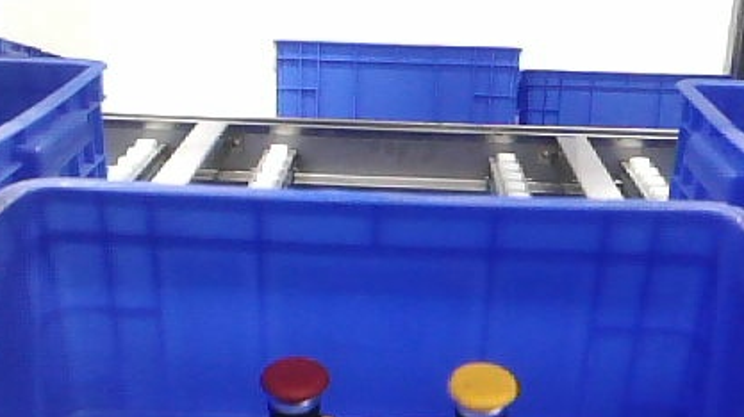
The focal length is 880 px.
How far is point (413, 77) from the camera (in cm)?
153.6
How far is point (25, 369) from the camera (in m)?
0.517
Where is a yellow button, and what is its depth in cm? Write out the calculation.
Location: (484, 385)
Edge pixels: (448, 386), (518, 386)
Apparent span = 518 - 448 = 70 px
Actual span ≈ 3.8 cm
Depth = focal length * actual span / apparent span = 880 * 3.8 / 70 = 47.8 cm
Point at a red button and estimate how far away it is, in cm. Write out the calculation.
Location: (297, 376)
Edge pixels: (261, 380), (329, 380)
Apparent span = 329 - 261 = 68 px
Actual span ≈ 3.8 cm
Depth = focal length * actual span / apparent span = 880 * 3.8 / 68 = 49.2 cm
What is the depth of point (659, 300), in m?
0.532
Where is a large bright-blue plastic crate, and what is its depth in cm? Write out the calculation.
Location: (325, 81)
Edge pixels: (278, 79), (517, 86)
Apparent span = sqrt((517 - 278)^2 + (86 - 79)^2) = 239 px
Actual span ≈ 41.9 cm
Depth = focal length * actual span / apparent span = 880 * 41.9 / 239 = 154.3 cm
